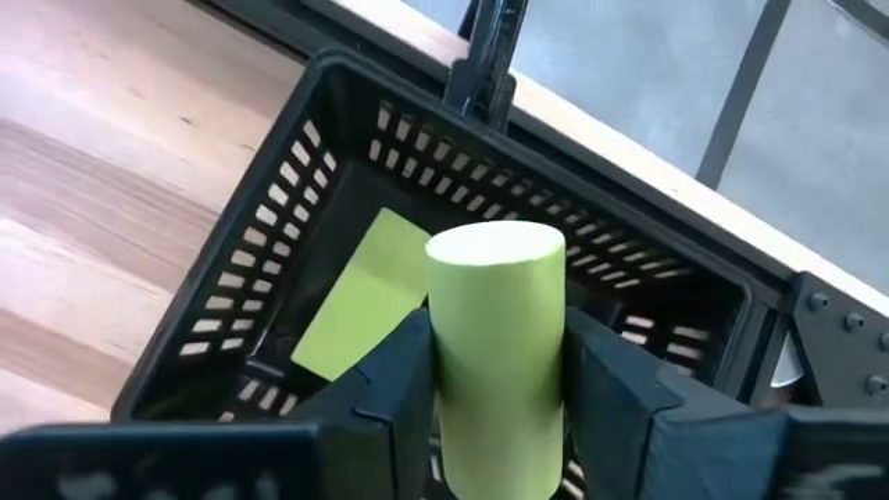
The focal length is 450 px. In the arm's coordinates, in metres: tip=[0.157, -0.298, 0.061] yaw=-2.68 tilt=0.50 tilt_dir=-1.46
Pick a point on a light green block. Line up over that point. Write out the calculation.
Light green block: at (378, 290)
Where the gripper would land: (496, 326)
Error right in the image ≈ -0.027 m
Error up in the image ≈ 0.010 m
Image right, in the arm's axes = (cos(yaw), sin(yaw)) = (cos(-2.68), sin(-2.68)) = (-0.895, -0.445)
Image up, in the arm's axes = (-sin(yaw), cos(yaw)) = (0.445, -0.895)
Move = error right × image right + error up × image up = -0.027 × (-0.895, -0.445) + 0.010 × (0.445, -0.895) = (0.029, 0.003) m
Target = tip + move = (0.157, -0.298) + (0.029, 0.003) = (0.186, -0.295) m
Distance to move = √(0.029² + 0.003²) = 0.029 m
Lined up to begin with (within 0.02 m)? 0.029 ≥ 0.02, so no
